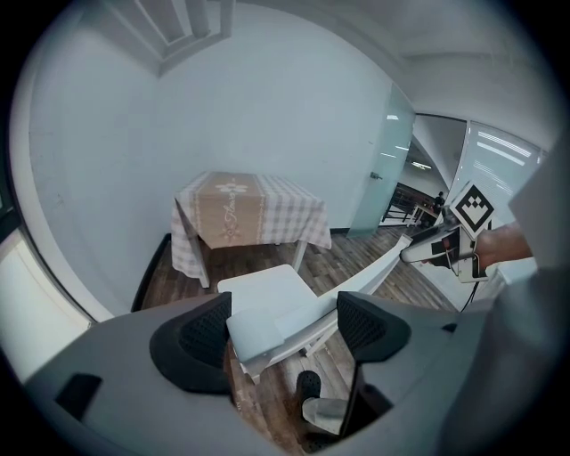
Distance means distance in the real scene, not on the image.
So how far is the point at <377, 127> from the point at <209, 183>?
~205.2 cm
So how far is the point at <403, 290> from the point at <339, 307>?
~185.8 cm
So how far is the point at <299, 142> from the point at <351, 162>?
~74.6 cm
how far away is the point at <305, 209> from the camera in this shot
~76.9 cm
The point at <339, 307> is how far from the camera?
~8.4 cm
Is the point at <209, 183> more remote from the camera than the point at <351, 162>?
No
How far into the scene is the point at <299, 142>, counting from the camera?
~117.3 cm
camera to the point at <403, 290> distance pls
~119.9 cm
